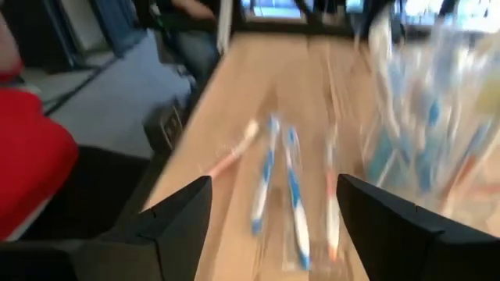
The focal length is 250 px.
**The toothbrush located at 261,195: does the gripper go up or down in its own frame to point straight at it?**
Down

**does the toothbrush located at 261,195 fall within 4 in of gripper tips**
No

